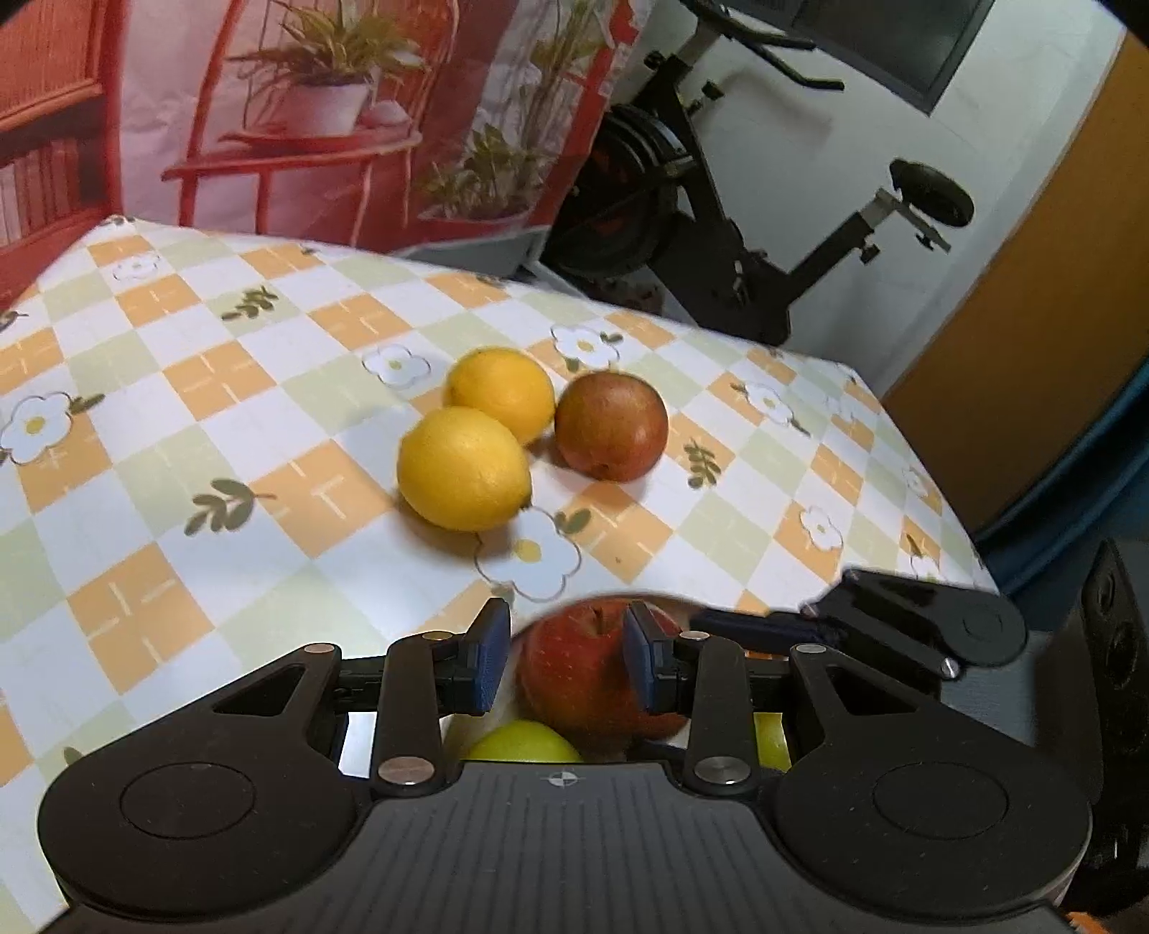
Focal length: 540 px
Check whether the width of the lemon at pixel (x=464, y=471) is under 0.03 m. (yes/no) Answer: No.
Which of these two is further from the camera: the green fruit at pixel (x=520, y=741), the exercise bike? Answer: The exercise bike.
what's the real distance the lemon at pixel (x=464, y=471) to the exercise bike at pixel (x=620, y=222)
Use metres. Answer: 1.247 m.
